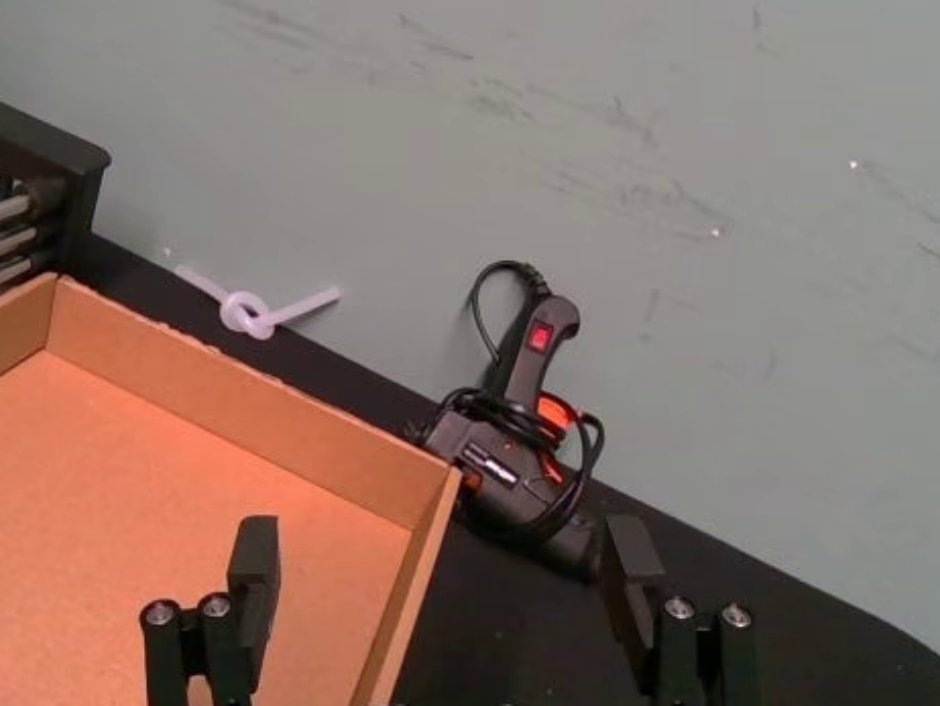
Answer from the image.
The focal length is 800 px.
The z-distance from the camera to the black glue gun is 36.1 centimetres.
